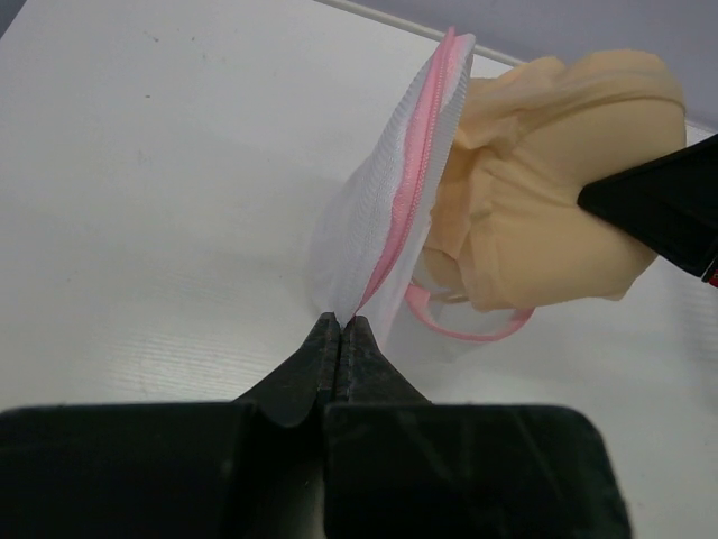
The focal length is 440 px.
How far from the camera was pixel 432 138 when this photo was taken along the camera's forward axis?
0.133 meters

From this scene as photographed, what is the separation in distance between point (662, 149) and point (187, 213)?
1.185 feet

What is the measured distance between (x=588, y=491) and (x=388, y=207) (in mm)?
109

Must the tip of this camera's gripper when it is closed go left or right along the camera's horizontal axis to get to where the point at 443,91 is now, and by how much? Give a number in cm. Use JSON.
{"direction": "right", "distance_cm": 3.1}

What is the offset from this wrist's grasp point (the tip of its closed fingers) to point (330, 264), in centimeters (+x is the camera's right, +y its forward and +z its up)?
(-2.4, 26.3, 2.7)

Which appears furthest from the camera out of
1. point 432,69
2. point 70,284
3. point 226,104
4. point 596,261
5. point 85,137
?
point 226,104

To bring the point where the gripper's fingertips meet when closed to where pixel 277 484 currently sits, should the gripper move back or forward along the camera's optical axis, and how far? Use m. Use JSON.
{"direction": "back", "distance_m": 0.098}

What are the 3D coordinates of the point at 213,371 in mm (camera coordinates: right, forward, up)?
(-122, 359, -78)

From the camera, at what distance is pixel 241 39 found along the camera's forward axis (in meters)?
0.486

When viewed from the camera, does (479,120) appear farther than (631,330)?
No

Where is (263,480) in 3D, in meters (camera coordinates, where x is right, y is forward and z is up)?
(-0.010, 0.045, -0.021)

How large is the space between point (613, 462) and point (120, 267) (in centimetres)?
47.9

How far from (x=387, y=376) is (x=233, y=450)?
57mm

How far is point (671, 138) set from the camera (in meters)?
0.221

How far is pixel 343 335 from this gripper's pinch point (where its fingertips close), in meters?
0.029

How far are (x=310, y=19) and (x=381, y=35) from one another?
0.291ft

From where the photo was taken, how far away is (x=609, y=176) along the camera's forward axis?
0.783 ft

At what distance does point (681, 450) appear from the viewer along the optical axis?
0.428 m

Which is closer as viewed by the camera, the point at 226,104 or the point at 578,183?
the point at 578,183

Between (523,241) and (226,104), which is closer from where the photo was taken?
(523,241)

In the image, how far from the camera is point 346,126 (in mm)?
475

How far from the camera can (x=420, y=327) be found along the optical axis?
0.412 meters

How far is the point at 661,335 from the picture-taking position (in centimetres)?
47.2

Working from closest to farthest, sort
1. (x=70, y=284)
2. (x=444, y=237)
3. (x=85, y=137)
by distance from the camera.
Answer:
(x=444, y=237), (x=70, y=284), (x=85, y=137)

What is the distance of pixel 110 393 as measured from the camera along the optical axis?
33.7 cm

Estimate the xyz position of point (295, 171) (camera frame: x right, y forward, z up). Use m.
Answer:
(-0.067, 0.442, 0.105)

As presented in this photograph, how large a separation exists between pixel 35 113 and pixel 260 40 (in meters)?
0.238
